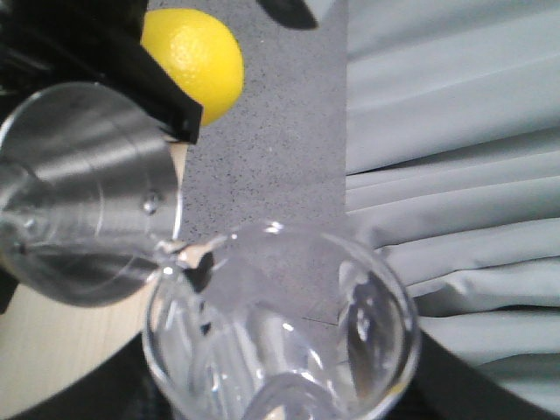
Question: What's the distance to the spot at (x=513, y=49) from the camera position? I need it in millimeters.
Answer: About 560 mm

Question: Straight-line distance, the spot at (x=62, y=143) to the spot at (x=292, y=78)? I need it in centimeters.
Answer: About 41.5 cm

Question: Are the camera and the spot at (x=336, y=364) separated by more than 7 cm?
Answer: Yep

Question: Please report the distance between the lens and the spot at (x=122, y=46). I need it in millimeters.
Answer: About 135 mm

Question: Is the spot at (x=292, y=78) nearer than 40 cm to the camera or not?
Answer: Nope

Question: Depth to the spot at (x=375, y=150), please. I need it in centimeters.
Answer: About 58.8 cm

